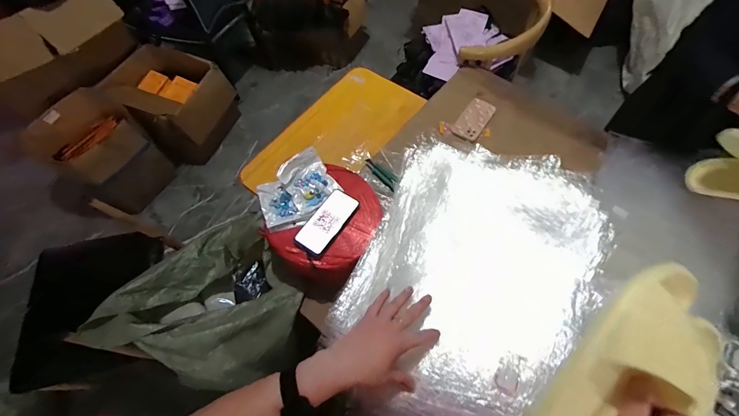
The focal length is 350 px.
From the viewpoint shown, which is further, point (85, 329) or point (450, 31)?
point (450, 31)

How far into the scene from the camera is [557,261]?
21.78 inches

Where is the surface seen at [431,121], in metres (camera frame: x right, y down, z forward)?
(0.207, -0.286, 1.148)

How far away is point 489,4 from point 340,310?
1849 mm

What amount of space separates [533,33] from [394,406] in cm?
131.5

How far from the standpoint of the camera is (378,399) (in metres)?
0.495

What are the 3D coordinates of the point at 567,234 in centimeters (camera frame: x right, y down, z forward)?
(32.3, 4.3, 56.3)

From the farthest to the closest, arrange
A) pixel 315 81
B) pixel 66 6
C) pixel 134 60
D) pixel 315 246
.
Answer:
pixel 315 81 → pixel 134 60 → pixel 66 6 → pixel 315 246

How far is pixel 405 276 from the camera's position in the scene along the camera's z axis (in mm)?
569

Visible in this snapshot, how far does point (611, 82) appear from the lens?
2271mm

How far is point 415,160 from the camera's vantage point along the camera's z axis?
2.167 feet

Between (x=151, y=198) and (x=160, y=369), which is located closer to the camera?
(x=160, y=369)

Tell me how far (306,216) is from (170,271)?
456 mm

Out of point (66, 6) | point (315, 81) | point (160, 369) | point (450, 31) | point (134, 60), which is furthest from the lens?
point (315, 81)

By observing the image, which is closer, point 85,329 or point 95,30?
point 85,329

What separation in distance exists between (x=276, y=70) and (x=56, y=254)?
163.0 centimetres

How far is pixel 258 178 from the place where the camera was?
1068 mm

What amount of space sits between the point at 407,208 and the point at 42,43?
6.690 ft

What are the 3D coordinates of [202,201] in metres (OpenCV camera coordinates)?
(-0.887, -0.034, 1.836)

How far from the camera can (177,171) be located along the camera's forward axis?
1.969 m

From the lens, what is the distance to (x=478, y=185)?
631 millimetres

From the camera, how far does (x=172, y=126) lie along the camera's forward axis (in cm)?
175.0

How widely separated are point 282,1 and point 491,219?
6.298 feet
